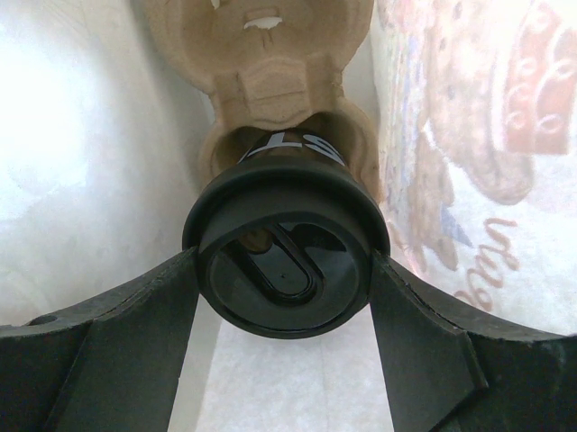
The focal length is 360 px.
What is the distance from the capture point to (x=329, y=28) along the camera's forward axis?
0.601 ft

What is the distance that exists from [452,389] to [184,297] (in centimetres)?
9.2

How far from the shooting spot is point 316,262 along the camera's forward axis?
0.140 meters

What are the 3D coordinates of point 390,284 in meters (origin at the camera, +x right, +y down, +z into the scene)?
(0.030, 0.022, 0.111)

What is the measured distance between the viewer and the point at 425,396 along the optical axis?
82mm

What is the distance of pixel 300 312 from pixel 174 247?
0.110 metres

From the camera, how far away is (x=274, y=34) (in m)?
0.186

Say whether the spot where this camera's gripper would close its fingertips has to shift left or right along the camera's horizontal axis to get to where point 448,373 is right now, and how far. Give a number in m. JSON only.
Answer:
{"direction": "right", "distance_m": 0.036}

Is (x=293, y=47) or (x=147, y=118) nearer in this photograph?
(x=293, y=47)

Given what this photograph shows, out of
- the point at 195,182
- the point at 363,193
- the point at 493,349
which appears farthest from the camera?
the point at 195,182

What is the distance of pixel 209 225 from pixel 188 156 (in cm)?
10.5

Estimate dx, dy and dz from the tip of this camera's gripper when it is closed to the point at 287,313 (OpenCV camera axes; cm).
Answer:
(0.2, 2.4, 0.4)

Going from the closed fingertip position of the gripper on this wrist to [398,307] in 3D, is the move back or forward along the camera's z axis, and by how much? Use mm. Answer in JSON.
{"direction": "back", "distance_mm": 47}

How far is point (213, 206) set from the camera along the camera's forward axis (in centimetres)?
14.0

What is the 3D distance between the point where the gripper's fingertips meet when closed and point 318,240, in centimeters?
2.1

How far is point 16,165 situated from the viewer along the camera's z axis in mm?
168

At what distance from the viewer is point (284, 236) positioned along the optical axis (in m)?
0.134

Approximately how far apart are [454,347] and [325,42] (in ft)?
0.542

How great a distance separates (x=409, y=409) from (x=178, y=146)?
190 millimetres

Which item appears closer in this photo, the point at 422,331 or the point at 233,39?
the point at 422,331

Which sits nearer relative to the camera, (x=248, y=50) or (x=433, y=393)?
(x=433, y=393)

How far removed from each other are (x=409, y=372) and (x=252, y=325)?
81 mm

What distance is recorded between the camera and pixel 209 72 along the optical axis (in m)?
0.188

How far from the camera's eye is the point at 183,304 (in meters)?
0.126

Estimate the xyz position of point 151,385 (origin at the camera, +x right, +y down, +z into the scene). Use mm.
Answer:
(-41, 49, 100)

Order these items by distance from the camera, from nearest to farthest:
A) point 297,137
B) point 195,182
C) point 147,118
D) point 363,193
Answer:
point 363,193 → point 297,137 → point 147,118 → point 195,182

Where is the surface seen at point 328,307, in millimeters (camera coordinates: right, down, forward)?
(14, 40, 151)
